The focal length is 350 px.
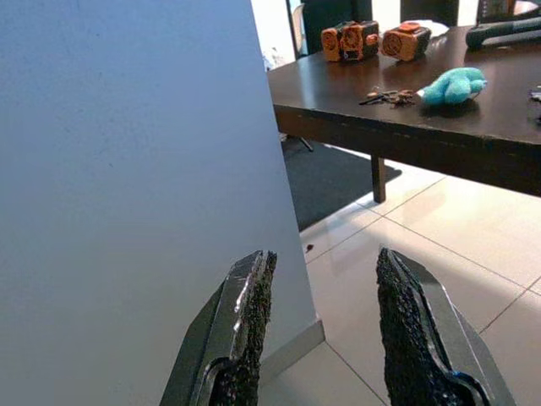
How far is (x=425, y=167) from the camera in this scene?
0.515 metres

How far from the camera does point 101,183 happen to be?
545 mm

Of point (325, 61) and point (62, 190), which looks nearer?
point (62, 190)

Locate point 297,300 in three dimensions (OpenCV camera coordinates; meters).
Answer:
(0.063, 0.251, 0.872)

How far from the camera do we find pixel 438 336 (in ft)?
0.236

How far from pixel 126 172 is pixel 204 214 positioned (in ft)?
0.531

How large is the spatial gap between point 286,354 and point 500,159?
71.8 cm

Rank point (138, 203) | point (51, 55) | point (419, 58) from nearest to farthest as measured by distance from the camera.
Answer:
point (51, 55) < point (138, 203) < point (419, 58)

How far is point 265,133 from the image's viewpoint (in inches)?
26.43

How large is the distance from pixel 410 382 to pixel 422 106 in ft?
1.782

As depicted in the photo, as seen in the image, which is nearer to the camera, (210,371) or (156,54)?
(210,371)

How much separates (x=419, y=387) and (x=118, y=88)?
1.810 ft

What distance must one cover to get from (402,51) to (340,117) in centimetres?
35.3

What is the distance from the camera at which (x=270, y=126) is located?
67.4cm

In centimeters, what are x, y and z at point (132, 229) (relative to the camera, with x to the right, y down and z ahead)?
(-24.3, 4.9, 59.5)

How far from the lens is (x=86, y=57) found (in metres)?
0.478

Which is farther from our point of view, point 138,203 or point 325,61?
point 325,61

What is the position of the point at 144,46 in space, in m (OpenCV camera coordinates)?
(-0.191, -0.229, 0.511)

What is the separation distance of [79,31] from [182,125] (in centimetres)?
18.9

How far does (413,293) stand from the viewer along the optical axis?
0.084 meters

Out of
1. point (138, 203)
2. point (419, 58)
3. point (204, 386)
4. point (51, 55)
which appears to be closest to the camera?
point (204, 386)

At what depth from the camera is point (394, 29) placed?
805 mm

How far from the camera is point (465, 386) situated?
6.3cm
